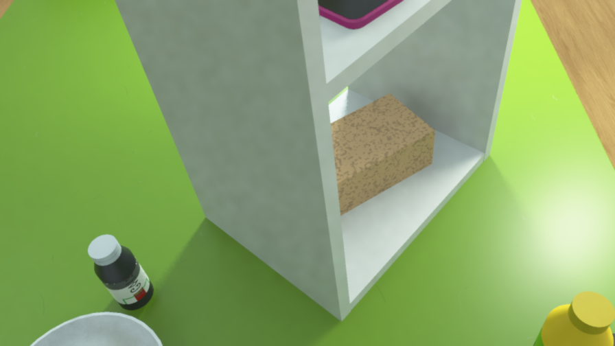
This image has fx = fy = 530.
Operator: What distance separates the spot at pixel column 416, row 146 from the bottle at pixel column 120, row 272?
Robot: About 36.7 centimeters.
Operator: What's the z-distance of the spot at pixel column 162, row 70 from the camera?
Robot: 48.1 centimeters.
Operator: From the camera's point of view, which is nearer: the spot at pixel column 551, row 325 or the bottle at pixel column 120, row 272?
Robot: The spot at pixel column 551, row 325 sits closer.
